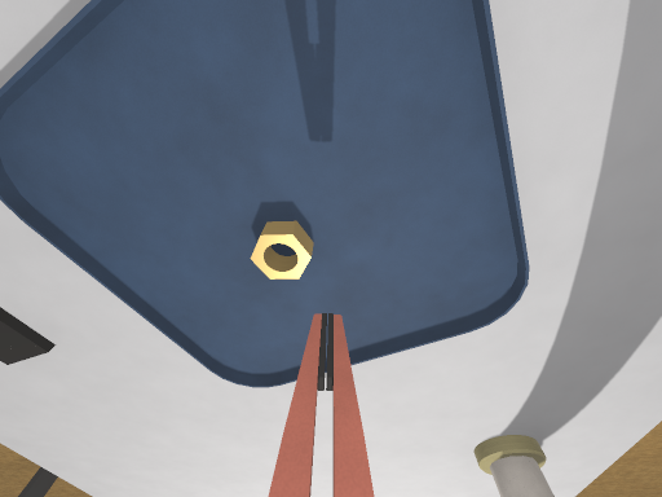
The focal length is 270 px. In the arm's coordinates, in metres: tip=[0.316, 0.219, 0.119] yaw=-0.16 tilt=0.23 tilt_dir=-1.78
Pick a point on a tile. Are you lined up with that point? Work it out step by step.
Tile: at (20, 341)
Spot straight below the gripper: (331, 232)
Gap right in the image ~ -0.317 m
Gap up in the image ~ -0.141 m
Image right, in the arm's axes = (cos(yaw), sin(yaw)) = (cos(-0.16), sin(-0.16)) = (0.987, -0.159)
Image up, in the arm's axes = (-sin(yaw), cos(yaw)) = (0.159, 0.987)
Move = gap right * image right + gap up * image up = -0.317 * (0.987, -0.159) + (-0.141) * (0.159, 0.987) = (-0.335, -0.089) m
Goal = tip + move = (0.316, 0.219) + (-0.335, -0.089) = (-0.019, 0.130) m
Distance to move = sqrt((-0.335)**2 + (-0.089)**2) = 0.347 m
Lined up (within 0.02 m)? 0.347 >= 0.02, so no
